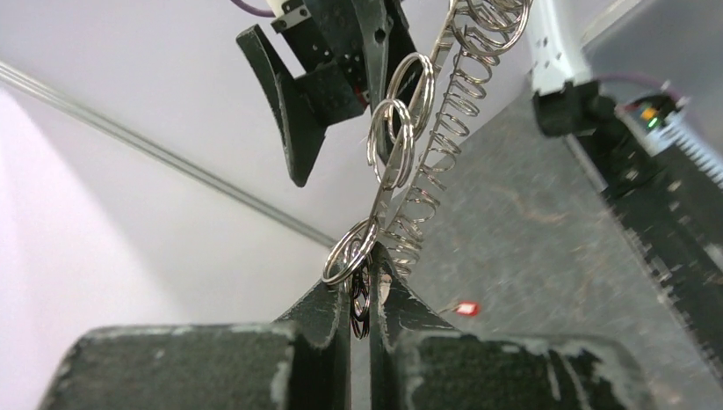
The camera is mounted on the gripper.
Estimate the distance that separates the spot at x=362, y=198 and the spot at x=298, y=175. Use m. 0.807m
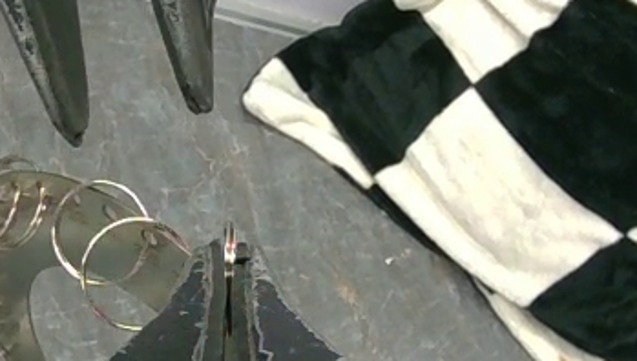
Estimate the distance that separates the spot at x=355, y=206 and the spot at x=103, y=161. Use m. 0.220m
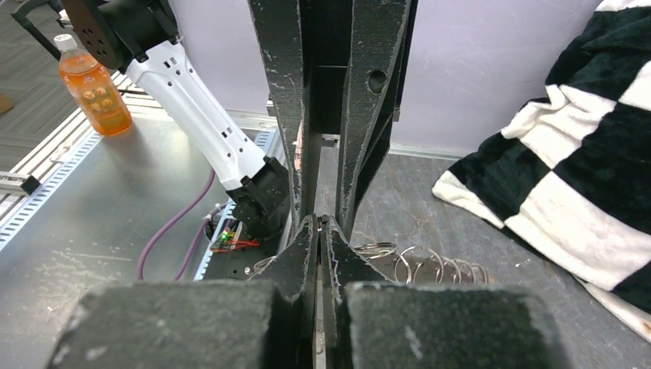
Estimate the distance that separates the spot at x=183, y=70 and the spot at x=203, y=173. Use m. 0.290m
